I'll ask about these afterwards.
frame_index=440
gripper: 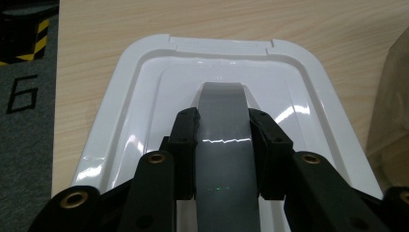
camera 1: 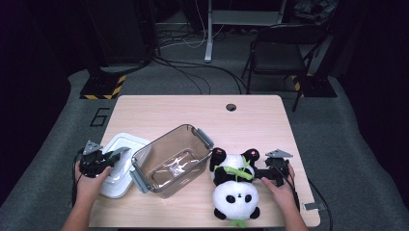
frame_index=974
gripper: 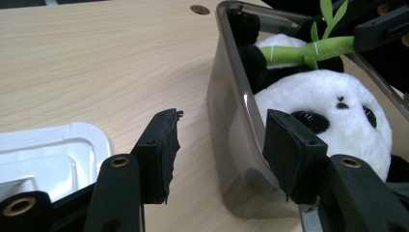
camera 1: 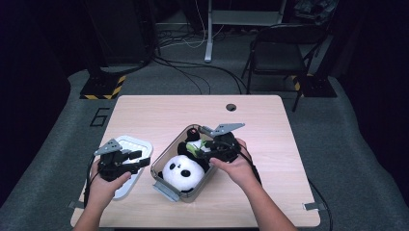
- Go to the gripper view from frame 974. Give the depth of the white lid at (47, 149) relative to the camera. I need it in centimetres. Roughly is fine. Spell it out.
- twenty-two centimetres
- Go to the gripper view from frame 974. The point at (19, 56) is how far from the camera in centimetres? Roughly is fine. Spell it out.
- twenty-nine centimetres
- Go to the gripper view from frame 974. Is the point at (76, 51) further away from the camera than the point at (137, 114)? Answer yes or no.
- yes
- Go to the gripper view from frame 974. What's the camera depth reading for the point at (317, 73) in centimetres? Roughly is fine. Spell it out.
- seventeen centimetres
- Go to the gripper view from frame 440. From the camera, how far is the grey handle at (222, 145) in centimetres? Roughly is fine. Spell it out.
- nine centimetres
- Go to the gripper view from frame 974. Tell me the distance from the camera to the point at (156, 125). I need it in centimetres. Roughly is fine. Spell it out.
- nine centimetres
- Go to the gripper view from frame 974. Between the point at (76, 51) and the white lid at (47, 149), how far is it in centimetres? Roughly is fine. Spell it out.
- eighteen centimetres
